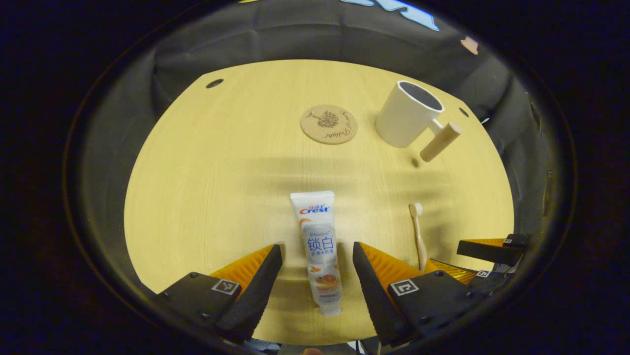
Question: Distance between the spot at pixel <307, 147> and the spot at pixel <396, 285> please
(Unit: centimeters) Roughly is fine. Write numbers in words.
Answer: Nineteen centimetres

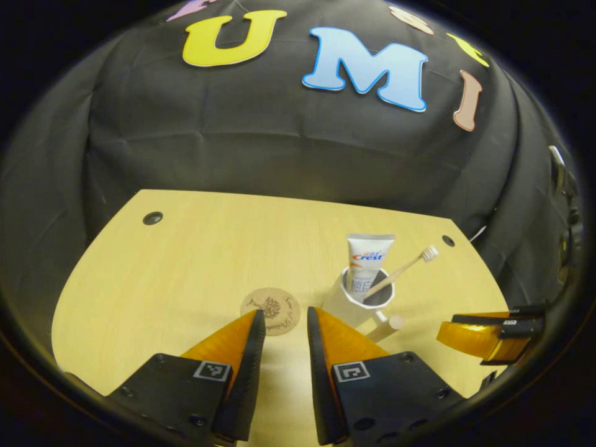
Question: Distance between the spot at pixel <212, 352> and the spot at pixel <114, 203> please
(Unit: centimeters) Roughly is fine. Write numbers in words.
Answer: One hundred centimetres

